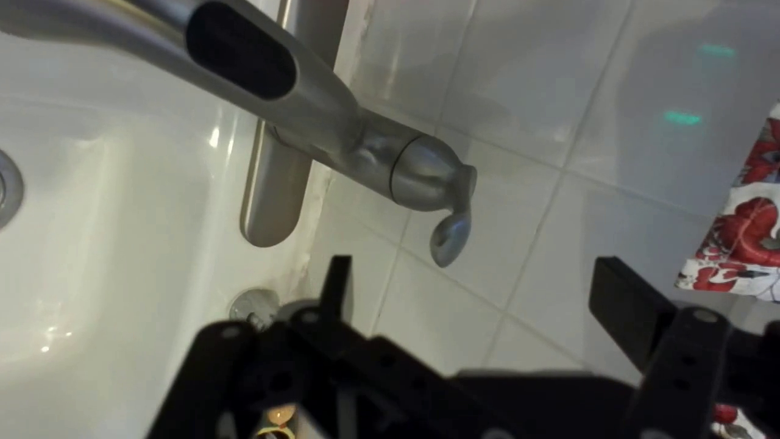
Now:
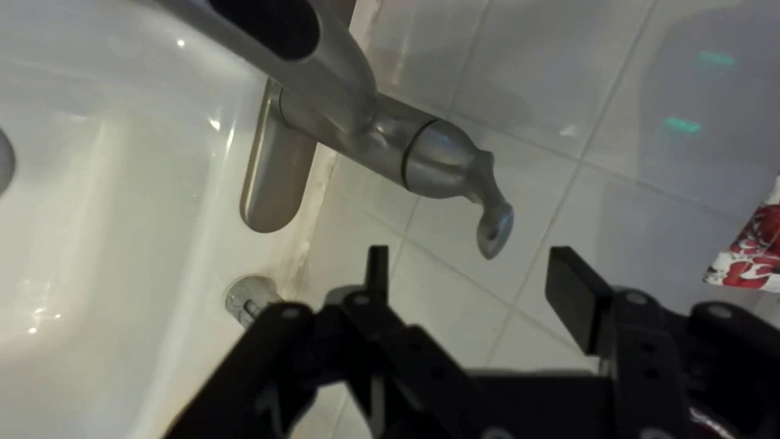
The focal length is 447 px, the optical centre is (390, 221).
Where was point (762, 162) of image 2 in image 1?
[733, 167]
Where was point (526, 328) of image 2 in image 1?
[518, 333]
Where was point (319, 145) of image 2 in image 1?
[314, 161]
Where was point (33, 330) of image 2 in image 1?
[45, 349]
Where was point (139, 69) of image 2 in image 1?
[138, 97]
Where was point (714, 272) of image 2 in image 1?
[684, 277]
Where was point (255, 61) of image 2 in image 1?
[237, 103]
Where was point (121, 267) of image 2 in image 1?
[128, 285]
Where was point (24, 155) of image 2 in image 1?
[32, 180]
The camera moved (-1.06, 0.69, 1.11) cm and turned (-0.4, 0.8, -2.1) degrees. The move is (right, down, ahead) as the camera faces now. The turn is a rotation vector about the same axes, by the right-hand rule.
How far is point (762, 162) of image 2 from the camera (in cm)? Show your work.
In image 1: (733, 167)
Lens distortion: small
Without the rotation = (733, 167) rotated by (0.4, -0.8, 2.1) degrees = (725, 177)
Parallax in x = 725 - 762 = -37 px
Pixels from centre = 725 - 390 = 335 px
Depth = (focal length * move right - pixels from centre * move ahead) / parallax = (447 * (-1.06) - 335 * 1.11) / (-37) = (-473.82 - 371.85) / (-37) = -845.67 / (-37) = 22.9 cm
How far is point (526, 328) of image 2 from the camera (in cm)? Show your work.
In image 1: (518, 333)
Lens distortion: small
Without the rotation = (518, 333) rotated by (0.4, -0.8, 2.1) degrees = (507, 334)
Parallax in x = 507 - 526 = -19 px
Pixels from centre = 507 - 390 = 117 px
Depth = (focal length * move right - pixels from centre * move ahead) / parallax = (447 * (-1.06) - 117 * 1.11) / (-19) = (-473.82 - 129.87) / (-19) = -603.69 / (-19) = 31.8 cm
